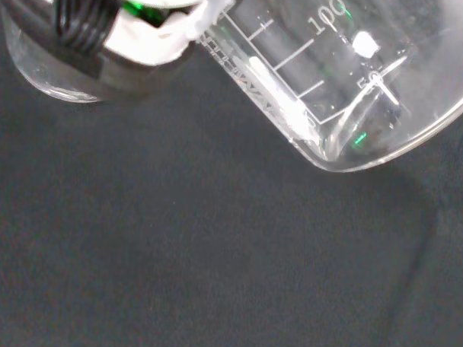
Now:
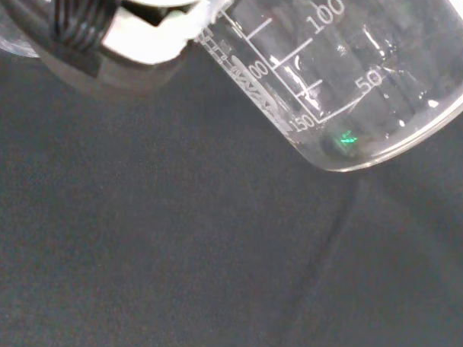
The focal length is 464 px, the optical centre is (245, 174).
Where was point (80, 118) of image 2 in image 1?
[127, 157]
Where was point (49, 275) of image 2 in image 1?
[99, 319]
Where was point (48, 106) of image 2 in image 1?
[96, 147]
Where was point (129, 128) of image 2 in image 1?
[176, 165]
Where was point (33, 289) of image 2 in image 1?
[82, 334]
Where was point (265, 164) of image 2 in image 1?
[323, 198]
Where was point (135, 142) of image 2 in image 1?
[183, 179]
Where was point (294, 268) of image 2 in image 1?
[369, 314]
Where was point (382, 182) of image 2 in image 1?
out of view
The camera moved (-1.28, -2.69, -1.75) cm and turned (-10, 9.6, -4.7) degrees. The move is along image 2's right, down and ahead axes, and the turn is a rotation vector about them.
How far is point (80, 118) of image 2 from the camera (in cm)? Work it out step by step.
In image 1: (127, 157)
Lens distortion: small
With the camera's turn undone = (127, 157) rotated by (10, -9.6, 4.7) degrees = (41, 57)
Shift in y = 57 - 118 = -61 px
Pixels from centre = 57 - 174 = -117 px
Depth = (focal length * move down - pixels from centre * move ahead) / shift = (464 * (-2.69) - (-117) * (-1.75)) / (-61) = (-1248.16 - 204.75) / (-61) = -1452.91 / (-61) = 23.8 cm
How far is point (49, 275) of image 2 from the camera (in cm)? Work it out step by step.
In image 1: (99, 319)
Lens distortion: small
With the camera's turn undone = (99, 319) rotated by (10, -9.6, 4.7) degrees = (6, 225)
Shift in y = 225 - 275 = -50 px
Pixels from centre = 225 - 174 = 51 px
Depth = (focal length * move down - pixels from centre * move ahead) / shift = (464 * (-2.69) - 51 * (-1.75)) / (-50) = (-1248.16 - (-89.25)) / (-50) = -1158.91 / (-50) = 23.2 cm
